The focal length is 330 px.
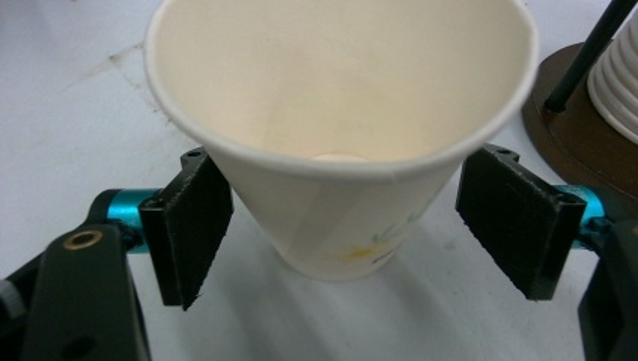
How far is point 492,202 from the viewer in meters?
0.077

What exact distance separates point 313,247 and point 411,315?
53 mm

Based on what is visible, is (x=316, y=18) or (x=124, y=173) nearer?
(x=316, y=18)

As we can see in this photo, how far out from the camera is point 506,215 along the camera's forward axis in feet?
0.239

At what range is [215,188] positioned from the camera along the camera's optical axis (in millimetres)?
79

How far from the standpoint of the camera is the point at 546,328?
10.2 centimetres

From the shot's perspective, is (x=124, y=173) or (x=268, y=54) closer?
(x=268, y=54)

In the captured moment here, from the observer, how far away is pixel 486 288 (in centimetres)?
11.0

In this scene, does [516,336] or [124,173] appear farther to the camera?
[124,173]

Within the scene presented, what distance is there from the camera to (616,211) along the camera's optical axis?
62mm

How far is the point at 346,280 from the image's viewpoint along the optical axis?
0.109 metres

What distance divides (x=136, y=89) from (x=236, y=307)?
0.440ft

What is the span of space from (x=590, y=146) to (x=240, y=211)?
0.465 feet

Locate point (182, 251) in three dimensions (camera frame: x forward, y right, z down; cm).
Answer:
(6.6, -2.8, 1.5)

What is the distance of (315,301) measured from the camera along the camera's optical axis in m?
0.110

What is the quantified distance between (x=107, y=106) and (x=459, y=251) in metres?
0.182

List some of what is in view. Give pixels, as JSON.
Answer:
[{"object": "cup", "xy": [343, 151]}]

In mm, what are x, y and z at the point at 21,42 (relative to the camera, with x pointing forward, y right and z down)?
(207, -189, -87)
